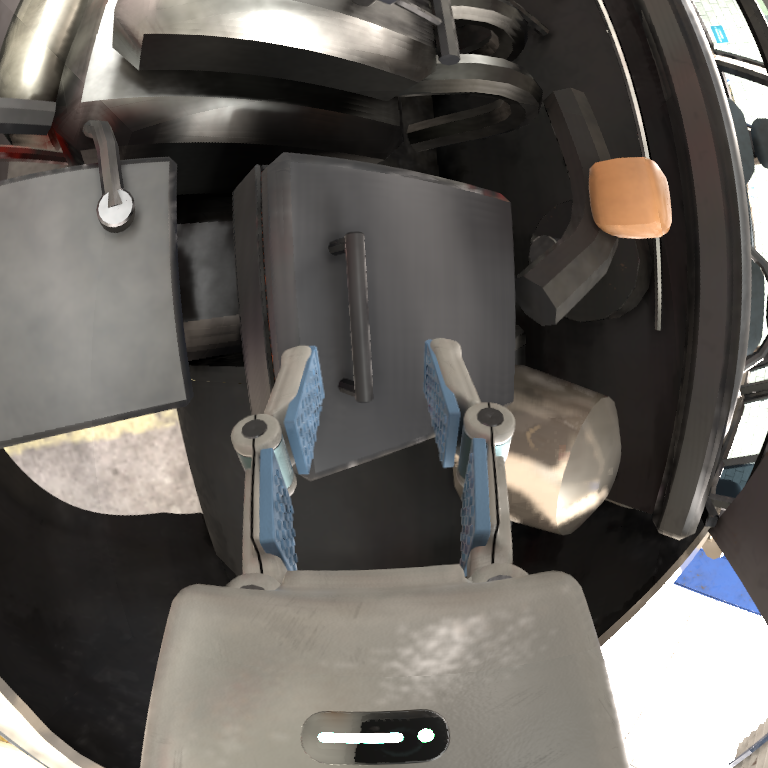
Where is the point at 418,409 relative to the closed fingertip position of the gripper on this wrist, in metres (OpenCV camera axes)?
(0.028, 0.016, 0.123)

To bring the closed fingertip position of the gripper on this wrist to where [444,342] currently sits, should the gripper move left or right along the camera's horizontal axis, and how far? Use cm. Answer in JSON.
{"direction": "right", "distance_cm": 2.6}

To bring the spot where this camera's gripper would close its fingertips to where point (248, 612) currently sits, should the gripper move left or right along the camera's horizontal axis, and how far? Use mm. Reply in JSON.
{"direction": "left", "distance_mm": 17}

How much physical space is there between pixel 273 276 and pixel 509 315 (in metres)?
0.204

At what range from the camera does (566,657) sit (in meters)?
0.039

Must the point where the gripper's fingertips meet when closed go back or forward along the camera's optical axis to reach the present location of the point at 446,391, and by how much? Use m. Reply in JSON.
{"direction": "back", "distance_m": 0.022}

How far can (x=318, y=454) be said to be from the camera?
0.712 ft

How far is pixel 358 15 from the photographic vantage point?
0.175 metres

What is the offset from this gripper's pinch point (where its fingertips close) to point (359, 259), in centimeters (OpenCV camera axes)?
(-0.8, -6.5, 4.4)

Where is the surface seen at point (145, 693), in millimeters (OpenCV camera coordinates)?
(-290, 376, 274)

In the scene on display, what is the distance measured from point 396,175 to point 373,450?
180 millimetres

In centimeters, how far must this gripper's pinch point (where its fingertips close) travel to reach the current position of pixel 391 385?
10.5

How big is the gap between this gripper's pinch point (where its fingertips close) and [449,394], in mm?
34

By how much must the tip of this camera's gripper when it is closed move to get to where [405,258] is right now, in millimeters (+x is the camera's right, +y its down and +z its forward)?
(18, -83, 94)

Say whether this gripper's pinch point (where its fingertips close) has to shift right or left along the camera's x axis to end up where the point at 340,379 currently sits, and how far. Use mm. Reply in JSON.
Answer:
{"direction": "left", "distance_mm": 21}

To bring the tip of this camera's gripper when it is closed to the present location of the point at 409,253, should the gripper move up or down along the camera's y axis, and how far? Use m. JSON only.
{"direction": "up", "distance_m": 0.087}

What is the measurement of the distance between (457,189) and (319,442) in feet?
0.667

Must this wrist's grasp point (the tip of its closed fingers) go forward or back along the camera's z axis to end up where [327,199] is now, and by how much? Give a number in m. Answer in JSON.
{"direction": "forward", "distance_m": 0.055}

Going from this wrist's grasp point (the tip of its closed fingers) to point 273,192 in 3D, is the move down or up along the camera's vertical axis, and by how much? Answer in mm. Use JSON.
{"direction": "up", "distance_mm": 106}

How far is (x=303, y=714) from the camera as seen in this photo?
0.115 ft
